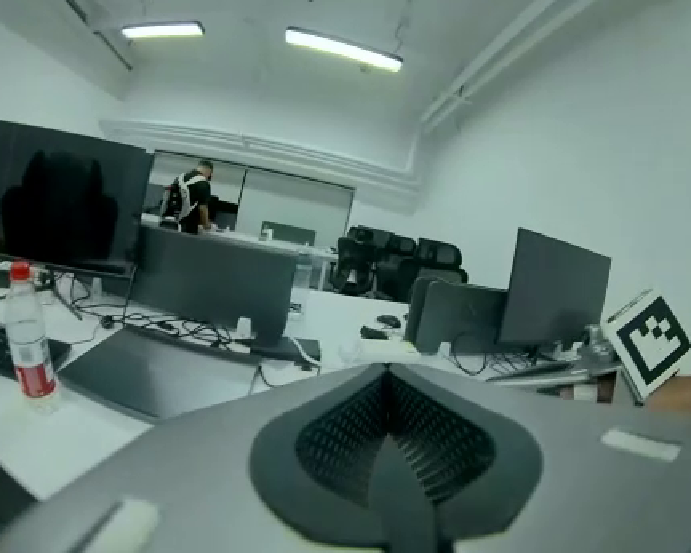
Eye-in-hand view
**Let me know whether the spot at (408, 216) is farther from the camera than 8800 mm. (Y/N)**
N

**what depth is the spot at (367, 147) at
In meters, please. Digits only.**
3.224

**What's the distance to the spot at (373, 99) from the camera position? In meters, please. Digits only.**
3.052

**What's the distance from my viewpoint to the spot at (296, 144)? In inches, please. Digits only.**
110.3

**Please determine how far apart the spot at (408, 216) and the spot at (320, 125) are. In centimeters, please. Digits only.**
194.8

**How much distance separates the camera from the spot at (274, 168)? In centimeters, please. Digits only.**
351.2

